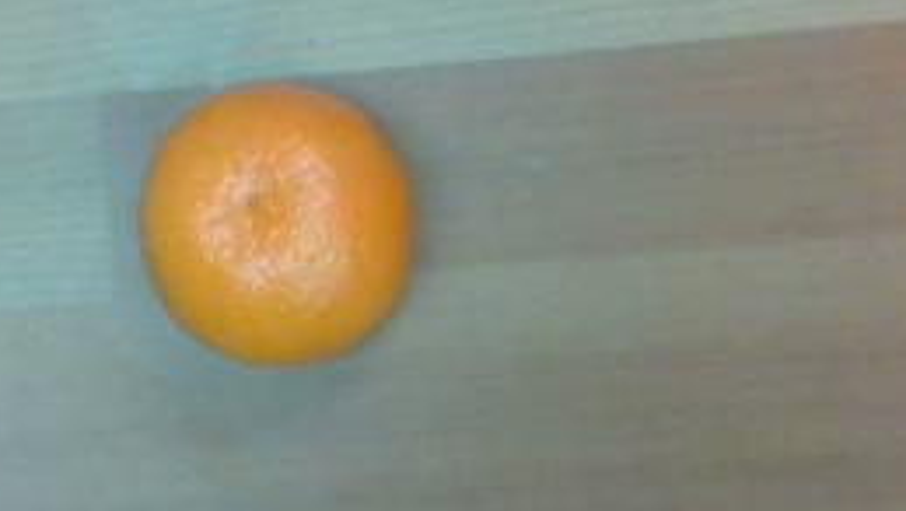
How wide is the tangerine at (271, 222) from the gripper's point of view?
0.050 m.

Please report the distance between the lens and the tangerine at (271, 222).
0.374 m.

